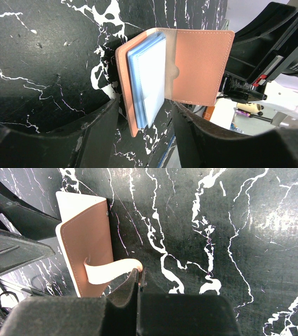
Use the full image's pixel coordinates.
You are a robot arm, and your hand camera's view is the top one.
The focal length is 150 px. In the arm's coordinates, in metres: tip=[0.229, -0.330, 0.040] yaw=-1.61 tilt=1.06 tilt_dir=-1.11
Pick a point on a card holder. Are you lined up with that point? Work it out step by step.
Card holder: pixel (196, 66)
Spot straight below the gripper: (140, 102)
Offset right in the picture ≈ 0.069 m
Offset up in the picture ≈ 0.023 m
Picture right, in the arm's axes = (cos(yaw), sin(yaw)) = (cos(-1.61), sin(-1.61)) = (-0.039, -0.999)
Picture up, in the arm's axes = (-sin(yaw), cos(yaw)) = (0.999, -0.039)
Move = offset right * picture right + offset up * picture up = 0.069 * (-0.039, -0.999) + 0.023 * (0.999, -0.039) = (0.020, -0.070) m
Goal = tip + move = (0.229, -0.330) + (0.020, -0.070) = (0.249, -0.400) m
Distance to move = sqrt(0.020^2 + (-0.070)^2) = 0.073 m
Lined up (within 0.02 m)? 0.073 >= 0.02, so no
